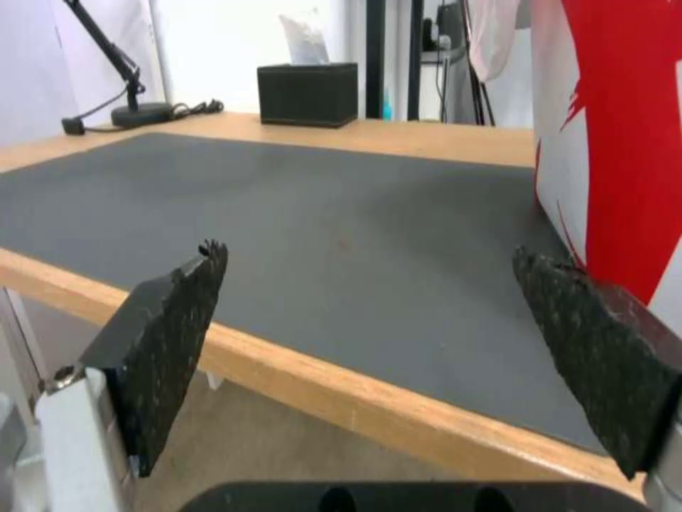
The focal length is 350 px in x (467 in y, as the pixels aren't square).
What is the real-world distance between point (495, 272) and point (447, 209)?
0.375 feet

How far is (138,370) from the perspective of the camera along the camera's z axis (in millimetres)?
73

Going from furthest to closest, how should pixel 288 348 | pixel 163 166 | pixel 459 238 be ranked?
pixel 163 166 → pixel 459 238 → pixel 288 348

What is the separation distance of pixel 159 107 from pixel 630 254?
3.208ft

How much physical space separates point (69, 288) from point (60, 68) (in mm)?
1077

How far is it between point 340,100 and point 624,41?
0.61 m

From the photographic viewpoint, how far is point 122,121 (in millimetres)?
835

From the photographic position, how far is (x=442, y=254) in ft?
1.09

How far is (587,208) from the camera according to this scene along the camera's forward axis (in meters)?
0.22

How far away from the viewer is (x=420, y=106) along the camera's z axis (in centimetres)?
187.0

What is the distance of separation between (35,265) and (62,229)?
6.6 centimetres

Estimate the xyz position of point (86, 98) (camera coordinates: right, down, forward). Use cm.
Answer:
(-84.0, -38.9, 112.4)

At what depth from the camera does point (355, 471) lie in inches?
41.40

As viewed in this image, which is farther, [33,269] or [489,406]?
[33,269]

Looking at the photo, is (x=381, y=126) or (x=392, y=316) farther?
(x=381, y=126)

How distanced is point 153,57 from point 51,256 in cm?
78.7

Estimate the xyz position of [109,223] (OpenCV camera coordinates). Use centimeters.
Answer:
(-28.5, -3.0, 41.9)

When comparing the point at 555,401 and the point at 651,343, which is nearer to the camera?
the point at 651,343

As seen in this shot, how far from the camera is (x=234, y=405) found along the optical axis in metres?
1.25

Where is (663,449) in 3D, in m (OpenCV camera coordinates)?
(0.069, 0.031, 0.074)

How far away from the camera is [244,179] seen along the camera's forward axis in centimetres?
51.1

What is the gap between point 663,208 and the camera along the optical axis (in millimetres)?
164

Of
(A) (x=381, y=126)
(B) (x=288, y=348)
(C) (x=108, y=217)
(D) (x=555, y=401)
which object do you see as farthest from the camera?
(A) (x=381, y=126)
